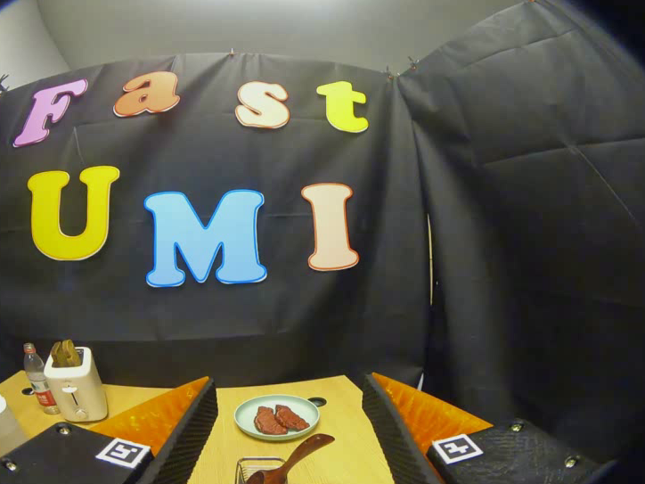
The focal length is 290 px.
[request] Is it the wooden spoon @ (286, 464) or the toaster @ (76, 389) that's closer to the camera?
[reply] The wooden spoon
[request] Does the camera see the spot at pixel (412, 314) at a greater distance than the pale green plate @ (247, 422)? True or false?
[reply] True
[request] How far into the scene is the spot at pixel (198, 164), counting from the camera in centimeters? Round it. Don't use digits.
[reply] Seventy-nine centimetres
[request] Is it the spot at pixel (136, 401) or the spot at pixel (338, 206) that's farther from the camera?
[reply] The spot at pixel (338, 206)
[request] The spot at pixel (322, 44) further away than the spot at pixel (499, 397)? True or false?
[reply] True
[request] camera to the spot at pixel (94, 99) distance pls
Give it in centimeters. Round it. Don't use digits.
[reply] Sixty-six centimetres
